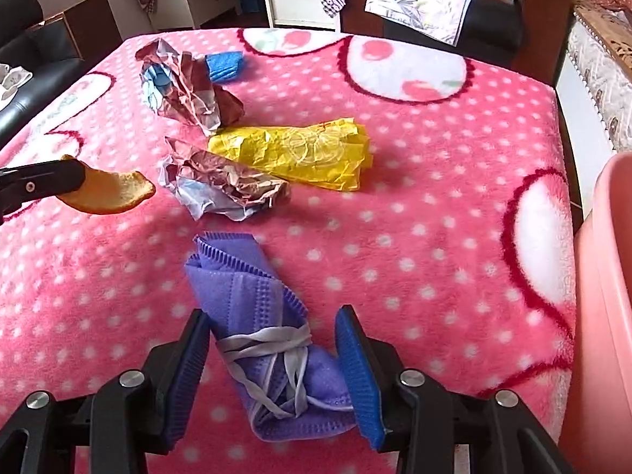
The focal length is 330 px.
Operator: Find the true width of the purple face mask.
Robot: about 35 millimetres
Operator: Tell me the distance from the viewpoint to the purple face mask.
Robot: about 122 millimetres
